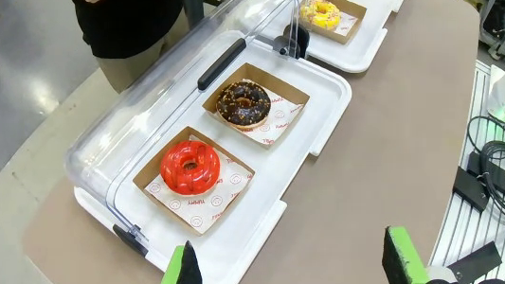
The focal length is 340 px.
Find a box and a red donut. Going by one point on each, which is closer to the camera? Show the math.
Box: at (266, 133), depth ≈ 57.3 cm
Red donut: at (190, 164), depth ≈ 51.8 cm
Compare the depths: 51.8 < 57.3
Answer: red donut
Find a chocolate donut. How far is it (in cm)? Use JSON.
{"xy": [243, 102], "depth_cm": 58.6}
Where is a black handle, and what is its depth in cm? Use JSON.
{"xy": [239, 45], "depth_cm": 42.0}
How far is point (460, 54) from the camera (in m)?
0.735
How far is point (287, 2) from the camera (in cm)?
50.5
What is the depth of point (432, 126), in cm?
61.6
